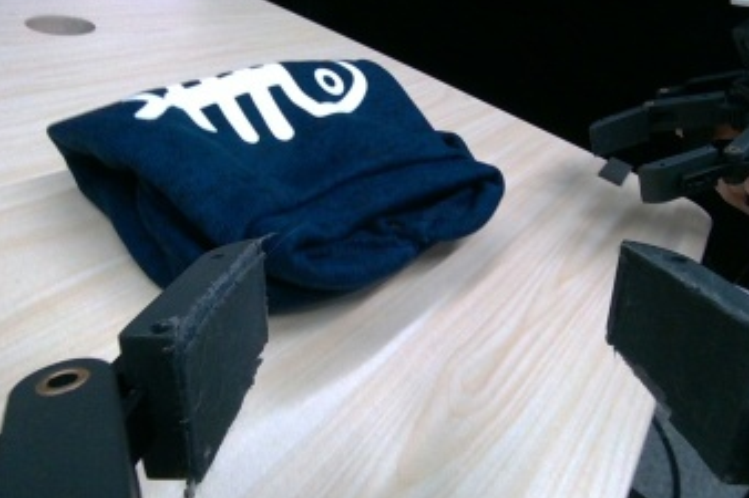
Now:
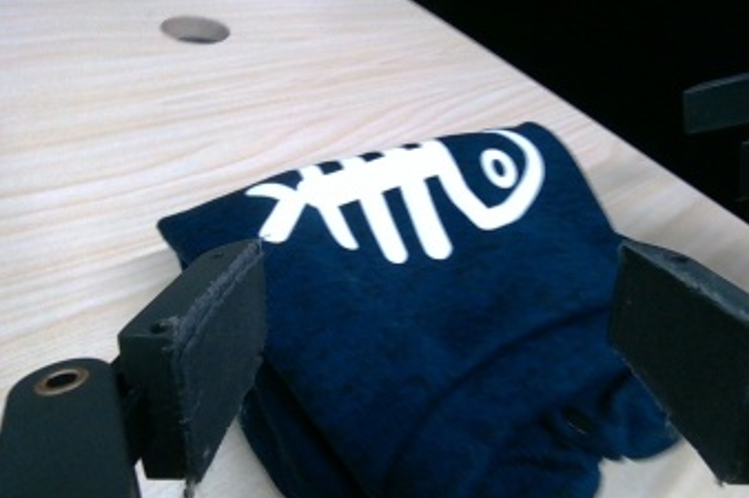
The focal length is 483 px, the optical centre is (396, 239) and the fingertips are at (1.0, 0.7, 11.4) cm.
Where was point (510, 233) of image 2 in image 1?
[339, 118]
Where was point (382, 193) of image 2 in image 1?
[234, 98]
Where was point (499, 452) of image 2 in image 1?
[335, 240]
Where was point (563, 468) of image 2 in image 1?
[383, 246]
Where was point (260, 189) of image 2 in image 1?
[133, 97]
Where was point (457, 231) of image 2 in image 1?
[297, 119]
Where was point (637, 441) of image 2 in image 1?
[437, 227]
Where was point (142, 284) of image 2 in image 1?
[42, 194]
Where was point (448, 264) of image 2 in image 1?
[293, 143]
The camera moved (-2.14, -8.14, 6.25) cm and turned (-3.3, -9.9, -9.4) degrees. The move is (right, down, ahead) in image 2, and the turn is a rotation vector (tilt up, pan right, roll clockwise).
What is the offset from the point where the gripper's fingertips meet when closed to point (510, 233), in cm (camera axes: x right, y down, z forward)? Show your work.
Match in image 1: (339, 118)
Lens distortion: small
With the camera's turn undone = (339, 118) rotated by (3.3, 9.9, 9.4) degrees = (445, 87)
Parallax in y = 87 - 233 = -146 px
Pixels from centre = 87 - 239 = -152 px
Depth = (focal length * move down - pixels from centre * move ahead) / parallax = (483 * (-8.14) - (-152) * 6.25) / (-146) = (-3931.62 - (-950)) / (-146) = -2981.62 / (-146) = 20.4 cm
Right of the camera = (x - centre x) * depth / focal length = (510 - 396) * 20.4 / 483 = 4.8 cm
Down from the camera = (y - centre y) * depth / focal length = (233 - 239) * 20.4 / 483 = -0.3 cm
Offset = (right, down, depth) - fingertips = (4.8, -0.3, 20.4) - (1.0, 0.7, 11.4) = (3.8, -1.0, 9.0) cm
Between the fingers? no
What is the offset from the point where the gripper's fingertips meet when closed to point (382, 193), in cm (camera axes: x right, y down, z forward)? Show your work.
Match in image 1: (234, 98)
Lens distortion: small
With the camera's turn undone = (234, 98) rotated by (3.3, 9.9, 9.4) degrees = (347, 56)
Parallax in y = 56 - 193 = -137 px
Pixels from centre = 56 - 239 = -183 px
Depth = (focal length * move down - pixels from centre * move ahead) / parallax = (483 * (-8.14) - (-183) * 6.25) / (-137) = (-3931.62 - (-1143.75)) / (-137) = -2787.87 / (-137) = 20.3 cm
Right of the camera = (x - centre x) * depth / focal length = (382 - 396) * 20.3 / 483 = -0.6 cm
Down from the camera = (y - centre y) * depth / focal length = (193 - 239) * 20.3 / 483 = -1.9 cm
Offset = (right, down, depth) - fingertips = (-0.6, -1.9, 20.3) - (1.0, 0.7, 11.4) = (-1.6, -2.6, 8.9) cm
Between the fingers? no
